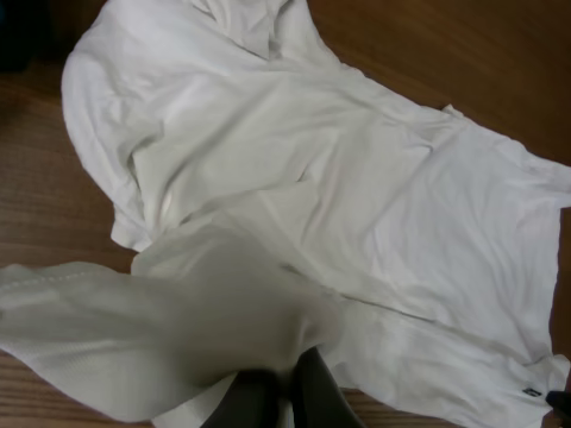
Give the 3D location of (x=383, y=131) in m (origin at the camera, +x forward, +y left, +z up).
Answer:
(0.386, -0.098, 0.083)

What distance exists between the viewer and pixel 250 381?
6.8 cm

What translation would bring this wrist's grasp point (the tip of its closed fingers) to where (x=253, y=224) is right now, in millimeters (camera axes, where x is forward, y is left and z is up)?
(231, 26, 25)

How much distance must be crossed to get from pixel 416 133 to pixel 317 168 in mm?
130

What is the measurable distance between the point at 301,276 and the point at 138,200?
151 millimetres

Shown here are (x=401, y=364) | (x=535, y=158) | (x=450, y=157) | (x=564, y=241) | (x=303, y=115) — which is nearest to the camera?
(x=303, y=115)

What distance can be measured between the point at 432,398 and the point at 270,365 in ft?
1.28

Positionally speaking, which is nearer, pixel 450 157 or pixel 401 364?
pixel 401 364

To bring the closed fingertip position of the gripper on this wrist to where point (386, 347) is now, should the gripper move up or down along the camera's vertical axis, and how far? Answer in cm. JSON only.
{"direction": "down", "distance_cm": 9.7}

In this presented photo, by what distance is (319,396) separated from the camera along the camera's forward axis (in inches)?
2.47

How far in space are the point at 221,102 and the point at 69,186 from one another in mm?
132

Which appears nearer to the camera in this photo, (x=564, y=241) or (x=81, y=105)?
(x=81, y=105)

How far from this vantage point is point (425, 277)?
1.297ft

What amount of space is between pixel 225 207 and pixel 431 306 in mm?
237

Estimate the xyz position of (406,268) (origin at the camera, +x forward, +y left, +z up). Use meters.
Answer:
(0.388, -0.122, -0.055)

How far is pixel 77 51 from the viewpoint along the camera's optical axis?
10.75 inches

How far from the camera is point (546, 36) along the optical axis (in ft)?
1.71

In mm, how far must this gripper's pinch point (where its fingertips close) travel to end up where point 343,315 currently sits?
278

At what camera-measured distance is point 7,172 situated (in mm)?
259

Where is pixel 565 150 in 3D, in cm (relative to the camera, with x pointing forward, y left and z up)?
(53.6, -39.6, 9.0)

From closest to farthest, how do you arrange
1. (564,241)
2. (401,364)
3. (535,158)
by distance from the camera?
(401,364), (535,158), (564,241)

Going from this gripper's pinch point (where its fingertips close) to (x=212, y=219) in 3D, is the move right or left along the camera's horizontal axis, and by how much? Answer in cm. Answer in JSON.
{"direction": "left", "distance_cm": 5.8}

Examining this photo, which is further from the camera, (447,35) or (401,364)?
(447,35)

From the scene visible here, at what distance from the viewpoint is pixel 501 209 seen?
454 millimetres

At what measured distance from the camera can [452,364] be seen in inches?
15.86

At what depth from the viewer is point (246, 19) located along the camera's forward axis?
32.9cm

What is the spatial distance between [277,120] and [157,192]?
0.399 ft
